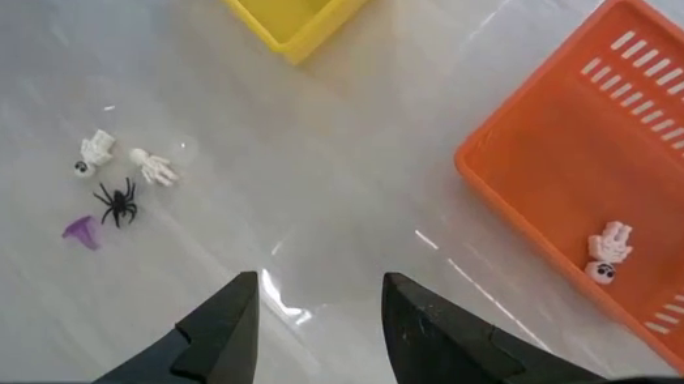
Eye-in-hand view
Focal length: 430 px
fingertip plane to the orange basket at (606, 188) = 14.1 cm.
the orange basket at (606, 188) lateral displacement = Right 17.0 cm.
